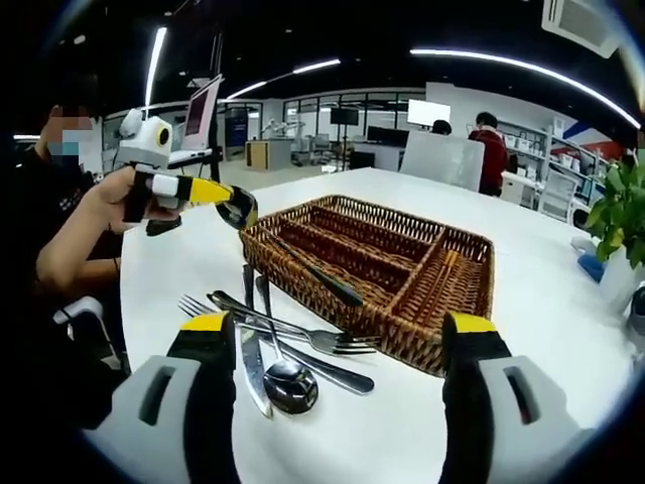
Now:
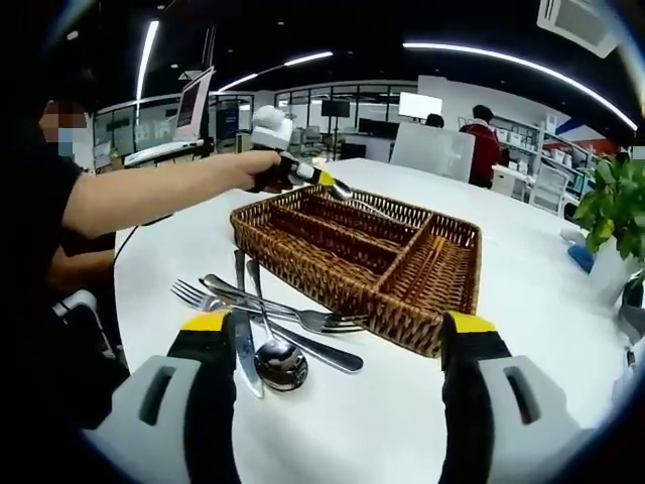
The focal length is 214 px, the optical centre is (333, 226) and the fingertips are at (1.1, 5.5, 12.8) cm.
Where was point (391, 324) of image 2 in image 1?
[403, 345]
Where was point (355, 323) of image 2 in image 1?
[368, 344]
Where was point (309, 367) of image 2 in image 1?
[320, 388]
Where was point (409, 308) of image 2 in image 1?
[422, 330]
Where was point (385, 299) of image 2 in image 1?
[398, 322]
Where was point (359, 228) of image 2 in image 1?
[370, 243]
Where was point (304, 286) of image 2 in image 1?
[315, 305]
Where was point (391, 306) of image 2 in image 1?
[404, 328]
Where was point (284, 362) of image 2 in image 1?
[294, 383]
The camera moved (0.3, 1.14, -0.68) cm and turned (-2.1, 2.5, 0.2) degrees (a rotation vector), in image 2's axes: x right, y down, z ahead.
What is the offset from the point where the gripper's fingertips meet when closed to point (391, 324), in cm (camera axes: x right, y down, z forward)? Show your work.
Match in image 1: (403, 345)
Lens distortion: too large to triangulate
Depth by eye ≈ 17.7 cm
Right of the camera ≈ 5.3 cm
Down from the camera ≈ 9.0 cm
From the fingertips = (right, down, depth) - fingertips = (5.3, 9.0, 17.7) - (1.1, 5.5, 12.8) = (4.2, 3.5, 4.9) cm
Between the fingers? no
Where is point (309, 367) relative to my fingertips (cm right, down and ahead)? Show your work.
Match in image 1: (320, 388)
Lens distortion: too large to triangulate
Depth by eye ≈ 15.5 cm
Right of the camera ≈ -2.1 cm
Down from the camera ≈ 12.3 cm
From the fingertips = (right, down, depth) - fingertips = (-2.1, 12.3, 15.5) - (1.1, 5.5, 12.8) = (-3.2, 6.8, 2.7) cm
Between the fingers? no
